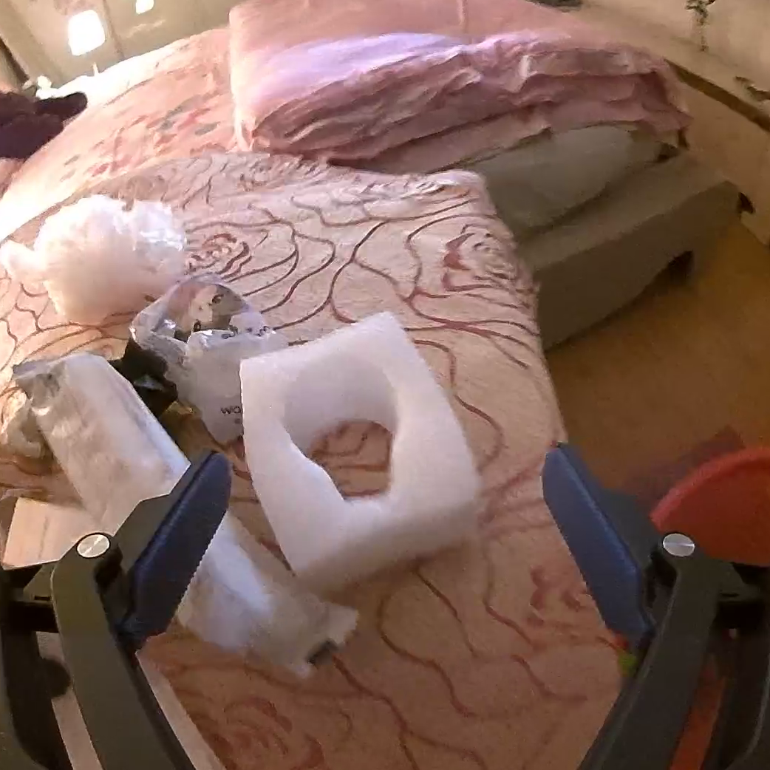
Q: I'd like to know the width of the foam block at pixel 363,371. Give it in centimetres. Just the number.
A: 6.4
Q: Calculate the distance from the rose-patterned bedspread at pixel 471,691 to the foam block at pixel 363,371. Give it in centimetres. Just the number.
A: 11.6
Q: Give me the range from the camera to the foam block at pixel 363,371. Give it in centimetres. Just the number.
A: 15.1
